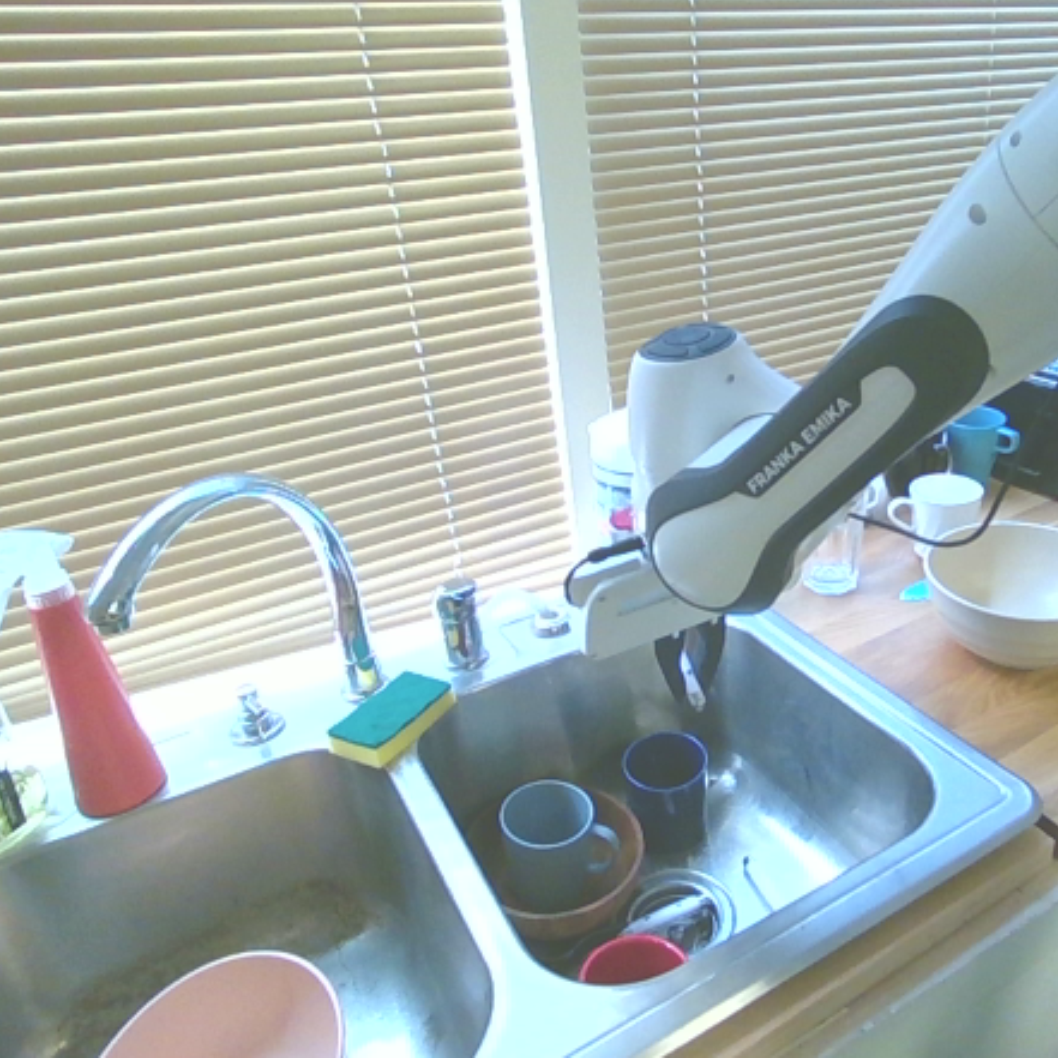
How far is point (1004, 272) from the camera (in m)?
0.438
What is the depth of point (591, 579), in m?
0.716
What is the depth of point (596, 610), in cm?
72.0
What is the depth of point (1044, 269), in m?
0.430
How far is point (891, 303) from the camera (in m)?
0.462
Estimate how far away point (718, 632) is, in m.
0.809
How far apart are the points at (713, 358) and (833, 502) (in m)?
0.158
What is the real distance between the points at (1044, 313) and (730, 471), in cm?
18.3
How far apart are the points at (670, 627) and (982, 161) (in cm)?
45.1
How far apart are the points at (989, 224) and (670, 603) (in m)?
0.409
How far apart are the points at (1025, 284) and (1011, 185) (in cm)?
4.5
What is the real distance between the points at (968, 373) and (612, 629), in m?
0.384
